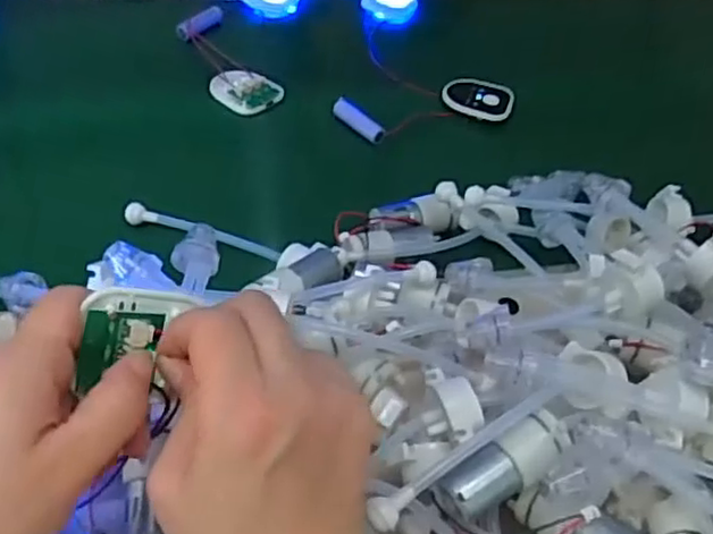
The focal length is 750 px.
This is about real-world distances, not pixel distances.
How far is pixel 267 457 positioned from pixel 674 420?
0.195 meters

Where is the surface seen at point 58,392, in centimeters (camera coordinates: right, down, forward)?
(-10.1, 4.3, 25.3)

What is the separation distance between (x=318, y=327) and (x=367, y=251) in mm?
103

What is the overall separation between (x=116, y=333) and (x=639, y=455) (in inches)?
8.04

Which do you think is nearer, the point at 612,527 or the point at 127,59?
the point at 612,527

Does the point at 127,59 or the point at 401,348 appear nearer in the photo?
the point at 401,348

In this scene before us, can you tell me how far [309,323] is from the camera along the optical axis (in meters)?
0.385

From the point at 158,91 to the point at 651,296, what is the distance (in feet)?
1.788

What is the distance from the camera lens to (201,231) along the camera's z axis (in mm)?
404

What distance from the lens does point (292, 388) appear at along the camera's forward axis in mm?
243

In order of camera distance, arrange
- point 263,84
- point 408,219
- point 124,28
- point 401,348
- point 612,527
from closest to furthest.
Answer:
point 612,527 → point 401,348 → point 408,219 → point 263,84 → point 124,28

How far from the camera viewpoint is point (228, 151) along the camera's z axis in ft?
2.542

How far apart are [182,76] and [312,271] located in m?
0.401

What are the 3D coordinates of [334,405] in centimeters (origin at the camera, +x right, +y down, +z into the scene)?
(-0.8, 4.7, 25.5)

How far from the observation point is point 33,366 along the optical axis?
245 millimetres

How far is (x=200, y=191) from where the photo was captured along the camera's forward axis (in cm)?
77.5

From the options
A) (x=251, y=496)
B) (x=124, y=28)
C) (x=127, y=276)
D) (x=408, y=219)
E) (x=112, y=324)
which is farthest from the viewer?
(x=124, y=28)

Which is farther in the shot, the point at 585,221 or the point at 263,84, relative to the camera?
the point at 263,84

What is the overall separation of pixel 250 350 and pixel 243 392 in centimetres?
2.0

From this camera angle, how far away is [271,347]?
0.829ft

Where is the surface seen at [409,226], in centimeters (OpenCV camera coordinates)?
(3.5, -2.7, 50.4)

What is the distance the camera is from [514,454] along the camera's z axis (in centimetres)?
32.9

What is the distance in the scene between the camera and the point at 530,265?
18.15 inches
